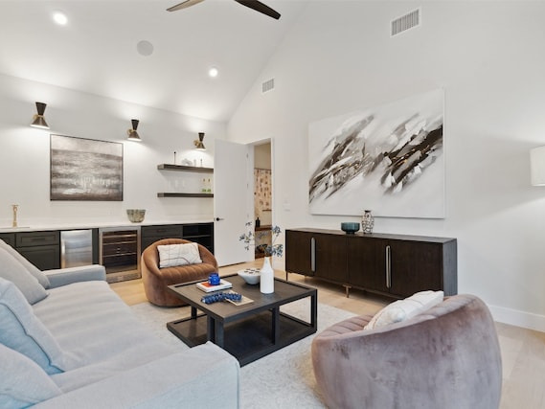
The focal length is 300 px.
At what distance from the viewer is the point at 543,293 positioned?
271 cm

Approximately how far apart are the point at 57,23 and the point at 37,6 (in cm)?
25

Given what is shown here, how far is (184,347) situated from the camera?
2428 millimetres

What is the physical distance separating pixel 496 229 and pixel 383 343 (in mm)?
2343

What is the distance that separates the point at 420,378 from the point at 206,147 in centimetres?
564

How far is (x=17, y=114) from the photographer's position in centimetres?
423

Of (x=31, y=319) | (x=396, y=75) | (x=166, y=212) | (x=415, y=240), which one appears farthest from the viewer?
(x=166, y=212)

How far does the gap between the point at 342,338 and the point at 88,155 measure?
4.82 m

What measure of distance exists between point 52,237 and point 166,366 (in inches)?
153

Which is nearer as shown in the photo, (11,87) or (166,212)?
(11,87)

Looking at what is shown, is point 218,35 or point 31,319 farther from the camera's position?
point 218,35

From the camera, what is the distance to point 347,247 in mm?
3695

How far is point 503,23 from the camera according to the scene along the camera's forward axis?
2.89 m

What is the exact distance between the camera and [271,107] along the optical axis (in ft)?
17.7

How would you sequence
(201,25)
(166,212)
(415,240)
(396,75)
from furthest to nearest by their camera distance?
(166,212)
(201,25)
(396,75)
(415,240)

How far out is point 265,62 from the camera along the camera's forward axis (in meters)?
5.43

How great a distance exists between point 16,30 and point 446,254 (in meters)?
5.62

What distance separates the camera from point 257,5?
302cm

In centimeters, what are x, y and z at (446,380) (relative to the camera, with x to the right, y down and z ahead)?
(78, 78, 132)

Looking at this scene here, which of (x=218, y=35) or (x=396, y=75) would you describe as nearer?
(x=396, y=75)

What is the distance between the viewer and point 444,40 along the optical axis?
10.7ft

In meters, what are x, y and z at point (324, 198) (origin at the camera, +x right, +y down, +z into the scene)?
(0.78, -0.09, 4.47)

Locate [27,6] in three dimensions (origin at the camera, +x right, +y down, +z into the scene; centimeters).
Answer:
(-287, -232, 353)
